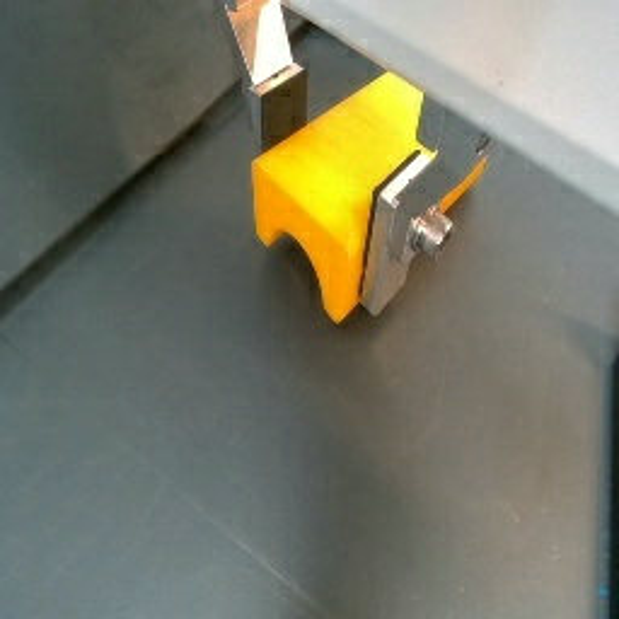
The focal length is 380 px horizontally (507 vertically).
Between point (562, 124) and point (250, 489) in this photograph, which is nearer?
point (562, 124)

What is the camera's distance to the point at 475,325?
0.14 m

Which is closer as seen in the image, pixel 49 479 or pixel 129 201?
pixel 49 479

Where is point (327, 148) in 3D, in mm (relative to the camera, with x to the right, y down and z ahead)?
(9, -45, 139)

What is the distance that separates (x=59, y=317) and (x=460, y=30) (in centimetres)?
15.3

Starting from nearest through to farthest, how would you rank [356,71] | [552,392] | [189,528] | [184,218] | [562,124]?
[562,124]
[189,528]
[552,392]
[184,218]
[356,71]

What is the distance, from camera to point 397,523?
0.11m

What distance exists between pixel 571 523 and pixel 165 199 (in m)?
0.18

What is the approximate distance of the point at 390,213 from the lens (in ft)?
0.34

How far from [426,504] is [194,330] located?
9.2 centimetres

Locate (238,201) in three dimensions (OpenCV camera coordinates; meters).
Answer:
(-0.031, -0.040, 0.181)

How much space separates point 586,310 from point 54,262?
217mm

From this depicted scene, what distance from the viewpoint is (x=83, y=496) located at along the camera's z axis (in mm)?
113

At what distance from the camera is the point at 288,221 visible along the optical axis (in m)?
0.13

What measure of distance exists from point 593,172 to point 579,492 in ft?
0.28

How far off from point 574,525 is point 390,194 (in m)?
0.09

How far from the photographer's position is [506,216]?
0.17 metres

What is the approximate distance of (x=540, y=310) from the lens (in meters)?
0.15

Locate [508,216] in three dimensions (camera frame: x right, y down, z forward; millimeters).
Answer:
(96, -33, 175)

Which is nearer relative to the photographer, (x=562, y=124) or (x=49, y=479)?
(x=562, y=124)

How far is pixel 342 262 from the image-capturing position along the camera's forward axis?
12.0 cm

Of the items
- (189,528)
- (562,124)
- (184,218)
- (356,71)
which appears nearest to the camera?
(562,124)

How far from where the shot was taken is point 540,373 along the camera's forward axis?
0.13m
